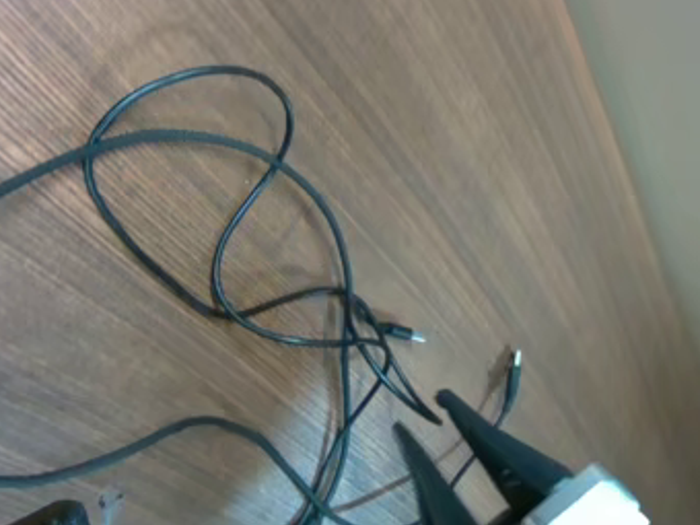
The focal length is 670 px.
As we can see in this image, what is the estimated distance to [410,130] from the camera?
416 mm

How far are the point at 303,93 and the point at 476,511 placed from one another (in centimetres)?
34.0

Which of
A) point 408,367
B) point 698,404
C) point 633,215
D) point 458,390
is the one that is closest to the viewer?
point 408,367

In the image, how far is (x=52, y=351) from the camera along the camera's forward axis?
0.283 m

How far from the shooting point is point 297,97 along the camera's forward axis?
0.356 metres

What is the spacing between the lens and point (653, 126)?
1.918 feet

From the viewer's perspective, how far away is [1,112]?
0.867 ft

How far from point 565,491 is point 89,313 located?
209mm

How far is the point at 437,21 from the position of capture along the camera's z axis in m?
0.423

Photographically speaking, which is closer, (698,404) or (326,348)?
(326,348)

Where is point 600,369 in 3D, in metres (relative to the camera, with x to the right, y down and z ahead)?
(0.247, 0.105, 0.631)

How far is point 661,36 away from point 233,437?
1.440 ft

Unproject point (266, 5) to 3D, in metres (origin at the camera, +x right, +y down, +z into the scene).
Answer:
(-0.039, -0.124, 0.338)

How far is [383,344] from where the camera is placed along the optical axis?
414mm

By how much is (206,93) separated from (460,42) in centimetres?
19.4

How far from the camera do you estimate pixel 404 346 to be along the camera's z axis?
0.429 meters

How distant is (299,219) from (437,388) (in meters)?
0.168

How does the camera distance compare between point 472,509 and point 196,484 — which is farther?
point 472,509

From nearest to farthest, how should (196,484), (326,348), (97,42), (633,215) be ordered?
(97,42) < (196,484) < (326,348) < (633,215)

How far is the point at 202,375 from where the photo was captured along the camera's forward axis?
0.331 metres

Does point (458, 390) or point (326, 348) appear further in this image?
point (458, 390)

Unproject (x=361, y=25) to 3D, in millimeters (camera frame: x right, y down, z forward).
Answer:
(7, -131, 380)

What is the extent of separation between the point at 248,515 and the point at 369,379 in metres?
0.106
